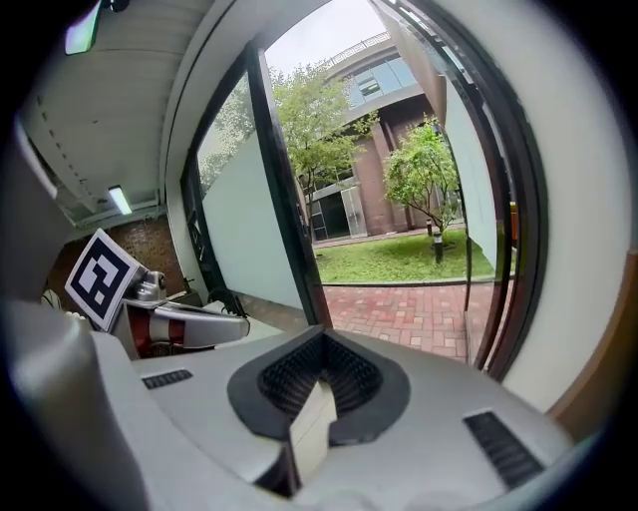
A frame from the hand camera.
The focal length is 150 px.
Measured from the camera, pixel (414, 265) sits behind pixel (402, 313) by 3 ft.
By my estimate, pixel (378, 231) is 23 ft from the camera.
A straight line from pixel (378, 231) to pixel (431, 259) would be 15 ft long.
